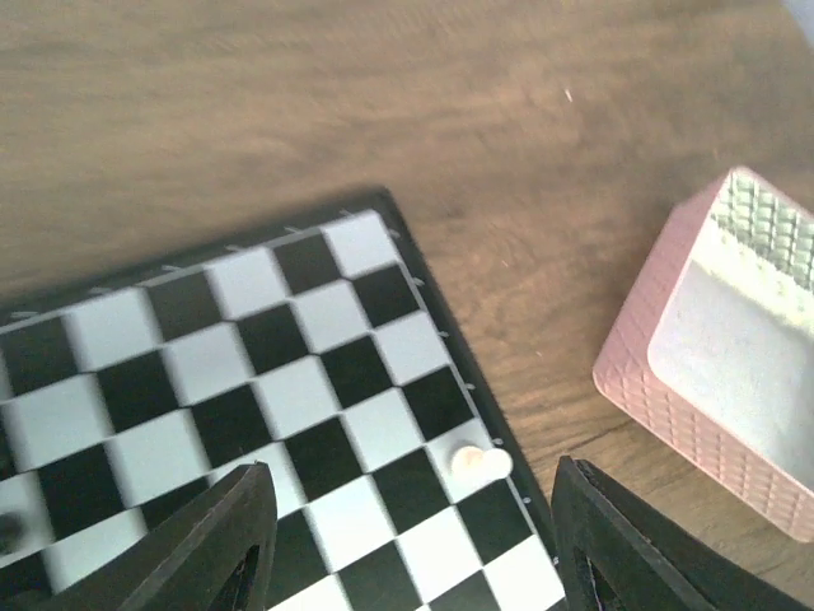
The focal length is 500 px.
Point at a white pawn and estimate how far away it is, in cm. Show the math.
Location: (473, 463)
Edges: (452, 460), (511, 466)
Apparent size = √((511 - 452)² + (466 - 460)²) = 59 px
Physical size ≈ 2.9 cm
Depth = focal length · physical size / apparent size = 500 · 2.9 / 59 = 24.6 cm
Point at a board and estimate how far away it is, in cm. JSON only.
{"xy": [298, 344], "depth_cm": 24.9}
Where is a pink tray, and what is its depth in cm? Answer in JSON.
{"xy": [705, 359], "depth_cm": 32.5}
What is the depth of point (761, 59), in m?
0.46
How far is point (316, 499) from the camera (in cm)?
22.8
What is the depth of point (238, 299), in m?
0.25
